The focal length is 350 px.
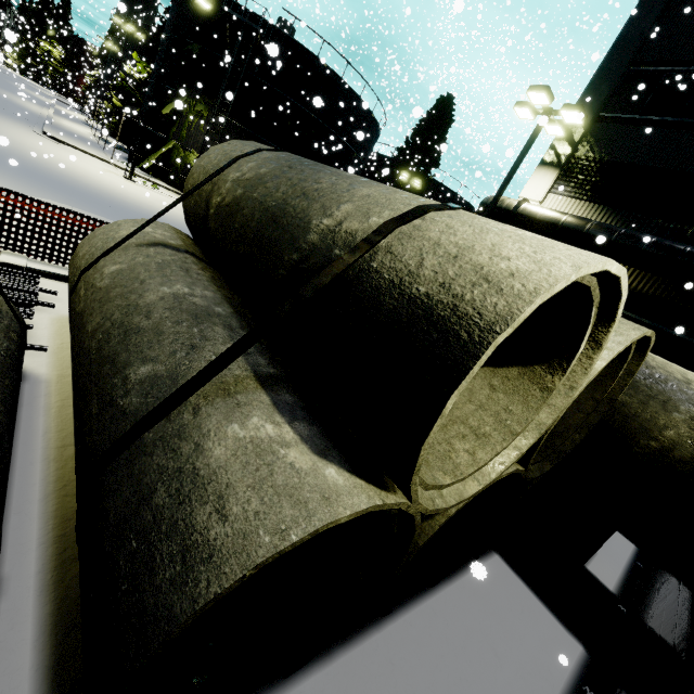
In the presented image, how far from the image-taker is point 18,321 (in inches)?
145

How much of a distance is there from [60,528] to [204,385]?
2.01 m

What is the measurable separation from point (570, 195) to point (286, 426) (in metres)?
15.2

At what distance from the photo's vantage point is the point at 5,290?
511cm

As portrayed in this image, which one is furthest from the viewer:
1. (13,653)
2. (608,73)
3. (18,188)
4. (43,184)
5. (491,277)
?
(608,73)

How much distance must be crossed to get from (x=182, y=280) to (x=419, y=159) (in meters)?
35.9

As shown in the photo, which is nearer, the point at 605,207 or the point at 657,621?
the point at 657,621

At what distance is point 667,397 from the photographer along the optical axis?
4.45 metres

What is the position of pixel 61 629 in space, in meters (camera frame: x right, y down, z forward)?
(-1.91, 1.89, 2.32)

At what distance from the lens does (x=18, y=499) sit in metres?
2.88

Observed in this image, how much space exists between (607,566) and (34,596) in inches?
346

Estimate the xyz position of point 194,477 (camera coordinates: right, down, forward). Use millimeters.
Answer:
(-812, 696, 1849)

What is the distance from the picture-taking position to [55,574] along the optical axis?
2562mm

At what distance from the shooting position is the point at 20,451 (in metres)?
3.23

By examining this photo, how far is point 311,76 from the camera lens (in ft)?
77.6

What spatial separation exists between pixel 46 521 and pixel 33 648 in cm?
94

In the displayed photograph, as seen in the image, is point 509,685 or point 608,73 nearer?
point 509,685

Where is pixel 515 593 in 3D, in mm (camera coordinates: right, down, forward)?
(2321, 3396, 4777)

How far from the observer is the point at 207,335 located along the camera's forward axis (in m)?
2.87

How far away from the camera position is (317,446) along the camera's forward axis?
6.96 feet

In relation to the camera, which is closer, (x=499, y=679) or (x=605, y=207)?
(x=499, y=679)

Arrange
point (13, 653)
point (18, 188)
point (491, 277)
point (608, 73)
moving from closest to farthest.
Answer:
point (491, 277) → point (13, 653) → point (18, 188) → point (608, 73)

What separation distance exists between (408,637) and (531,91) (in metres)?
14.7
